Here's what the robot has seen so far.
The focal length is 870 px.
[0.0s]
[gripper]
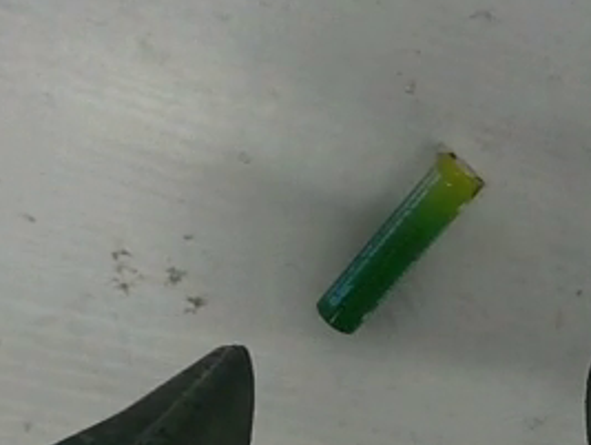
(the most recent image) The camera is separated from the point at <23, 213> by 0.191 m.
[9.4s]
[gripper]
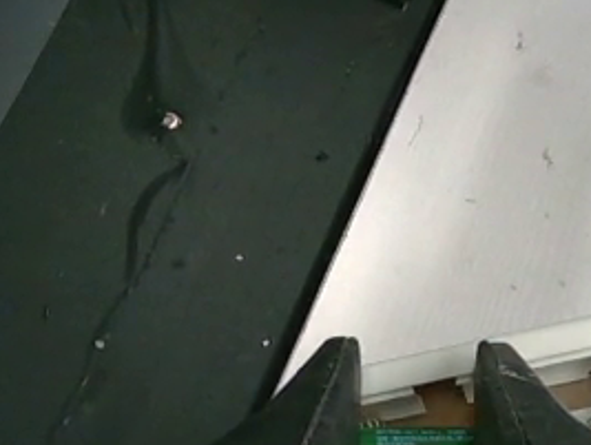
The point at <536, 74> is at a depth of 0.370 m.
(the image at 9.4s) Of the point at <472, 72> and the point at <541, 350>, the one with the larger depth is the point at <472, 72>.
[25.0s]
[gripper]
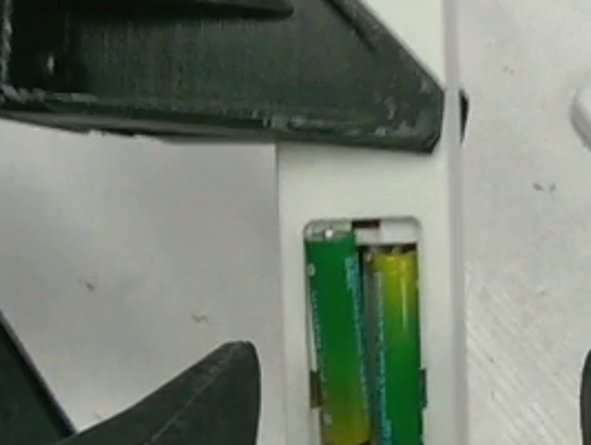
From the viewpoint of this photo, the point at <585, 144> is 0.370 m away.
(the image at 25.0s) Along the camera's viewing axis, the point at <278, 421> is 0.352 m out.
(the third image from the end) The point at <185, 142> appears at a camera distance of 0.182 m.
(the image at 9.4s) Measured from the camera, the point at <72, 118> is 0.357 m away.
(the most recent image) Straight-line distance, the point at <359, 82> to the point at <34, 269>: 0.270 m.
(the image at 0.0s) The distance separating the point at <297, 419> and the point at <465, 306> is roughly 0.048 m.
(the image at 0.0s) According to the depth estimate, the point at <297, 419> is 0.203 m from the camera.
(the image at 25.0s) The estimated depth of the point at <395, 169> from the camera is 0.168 m.
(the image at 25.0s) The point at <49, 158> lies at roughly 0.418 m from the camera.
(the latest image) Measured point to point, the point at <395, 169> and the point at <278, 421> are 0.206 m apart.
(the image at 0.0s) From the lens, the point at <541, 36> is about 0.166 m away.
